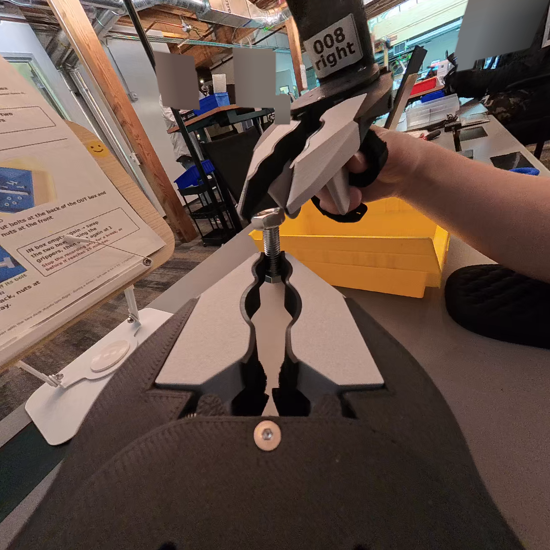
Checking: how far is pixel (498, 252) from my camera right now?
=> ~250 mm
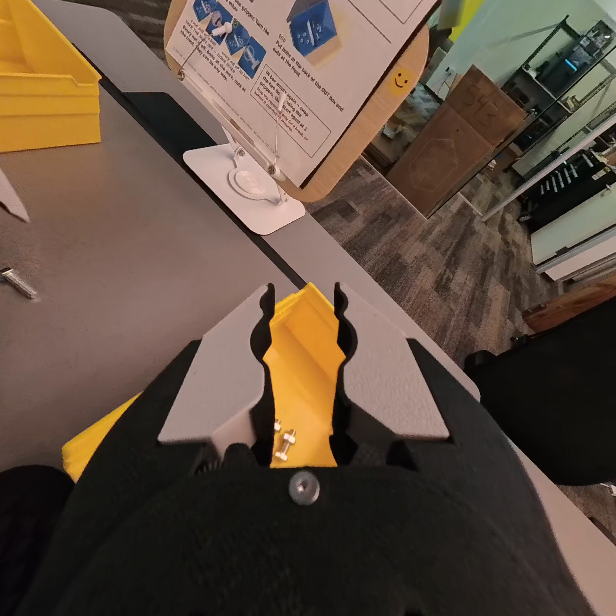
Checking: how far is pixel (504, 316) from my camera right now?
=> ~2313 mm
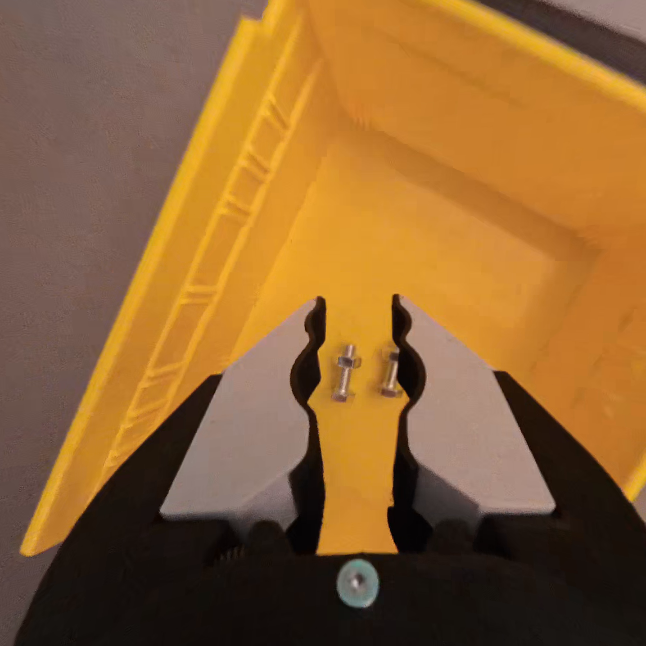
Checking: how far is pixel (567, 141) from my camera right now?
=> ~147 mm
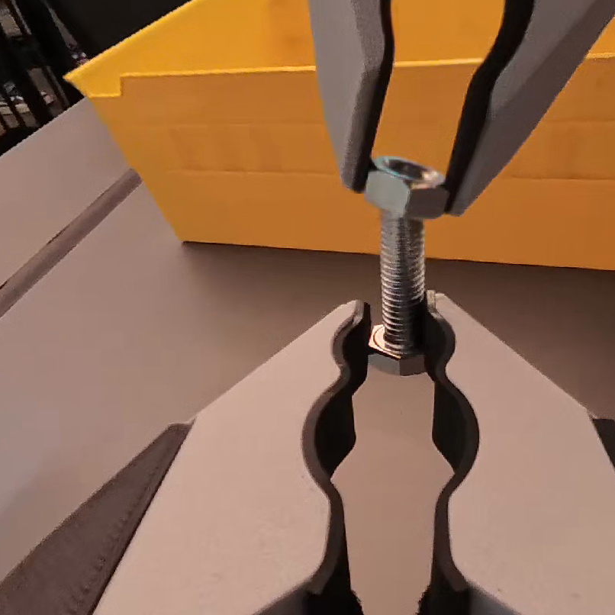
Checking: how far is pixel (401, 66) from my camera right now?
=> ~244 mm
